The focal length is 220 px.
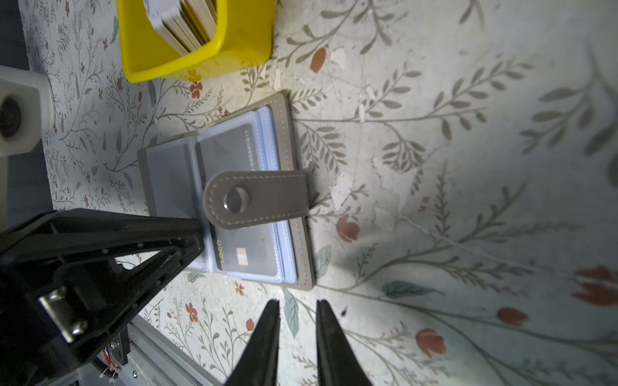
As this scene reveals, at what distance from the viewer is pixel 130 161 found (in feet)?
0.780

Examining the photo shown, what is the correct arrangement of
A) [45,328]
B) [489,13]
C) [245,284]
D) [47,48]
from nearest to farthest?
[489,13] → [45,328] → [245,284] → [47,48]

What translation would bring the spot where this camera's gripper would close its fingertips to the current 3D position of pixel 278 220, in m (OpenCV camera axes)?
(-0.008, -0.037, 0.002)

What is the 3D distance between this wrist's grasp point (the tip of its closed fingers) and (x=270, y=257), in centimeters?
4.0

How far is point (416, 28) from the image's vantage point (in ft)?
0.276

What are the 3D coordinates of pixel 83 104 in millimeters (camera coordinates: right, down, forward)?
(-297, -109, 297)

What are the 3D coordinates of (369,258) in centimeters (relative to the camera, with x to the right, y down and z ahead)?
(3.4, 3.2, 10.5)

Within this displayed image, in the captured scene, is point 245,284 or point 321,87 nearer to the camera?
point 321,87

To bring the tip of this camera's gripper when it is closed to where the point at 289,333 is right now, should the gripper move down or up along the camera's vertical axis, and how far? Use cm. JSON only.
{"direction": "down", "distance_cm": 3.8}

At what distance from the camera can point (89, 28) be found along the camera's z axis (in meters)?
0.255

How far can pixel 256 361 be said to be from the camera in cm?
6.1

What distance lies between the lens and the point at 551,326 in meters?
0.073

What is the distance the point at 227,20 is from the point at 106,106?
0.875ft

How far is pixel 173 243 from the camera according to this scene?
135mm

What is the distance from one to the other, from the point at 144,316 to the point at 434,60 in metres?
0.363

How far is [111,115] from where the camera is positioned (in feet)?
0.823

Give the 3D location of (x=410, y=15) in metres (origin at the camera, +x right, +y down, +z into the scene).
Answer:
(0.044, -0.064, 0.085)

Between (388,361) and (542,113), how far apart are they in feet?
0.374

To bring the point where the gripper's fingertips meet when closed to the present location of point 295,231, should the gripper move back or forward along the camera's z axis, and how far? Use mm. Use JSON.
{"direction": "forward", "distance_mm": 26}

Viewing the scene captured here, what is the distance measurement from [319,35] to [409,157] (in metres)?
0.070

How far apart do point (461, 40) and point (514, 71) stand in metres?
0.020

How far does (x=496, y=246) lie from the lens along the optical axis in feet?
0.259

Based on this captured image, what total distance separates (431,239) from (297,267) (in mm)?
68

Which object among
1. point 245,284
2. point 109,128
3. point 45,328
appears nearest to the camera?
point 45,328

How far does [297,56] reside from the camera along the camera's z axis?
0.113 meters

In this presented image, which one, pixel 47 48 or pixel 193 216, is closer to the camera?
pixel 193 216

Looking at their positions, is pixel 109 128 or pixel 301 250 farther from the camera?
pixel 109 128
